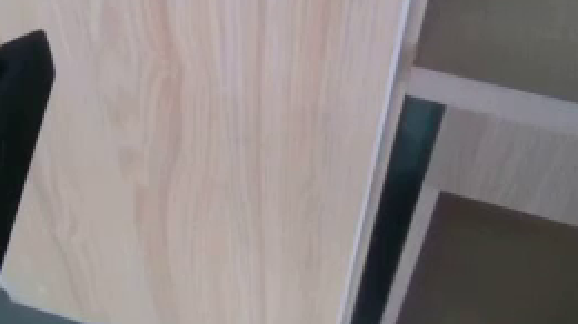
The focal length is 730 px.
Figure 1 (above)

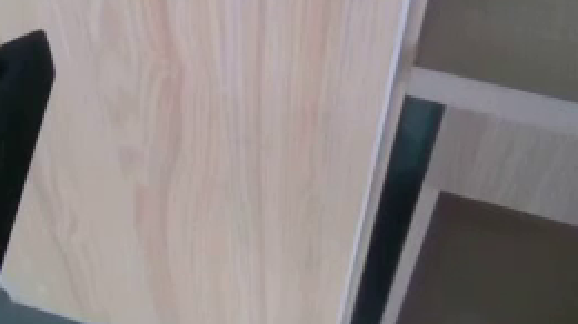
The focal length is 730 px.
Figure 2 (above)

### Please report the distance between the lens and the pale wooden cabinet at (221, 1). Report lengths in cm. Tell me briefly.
It's roughly 48.3 centimetres from the lens.

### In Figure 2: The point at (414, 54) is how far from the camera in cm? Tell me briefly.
Approximately 46.9 centimetres.

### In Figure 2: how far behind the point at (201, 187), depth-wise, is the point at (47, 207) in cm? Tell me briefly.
The point at (47, 207) sits 14.6 centimetres further back.

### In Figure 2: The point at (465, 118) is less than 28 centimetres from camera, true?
No.

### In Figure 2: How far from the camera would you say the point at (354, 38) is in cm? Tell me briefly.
Estimated at 47.2 centimetres.

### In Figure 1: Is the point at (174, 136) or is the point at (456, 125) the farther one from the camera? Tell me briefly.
the point at (174, 136)

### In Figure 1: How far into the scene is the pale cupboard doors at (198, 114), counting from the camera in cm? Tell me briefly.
That's 59.5 centimetres.

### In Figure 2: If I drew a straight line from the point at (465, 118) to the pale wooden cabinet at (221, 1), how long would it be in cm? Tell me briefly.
That's roughly 18.7 centimetres.

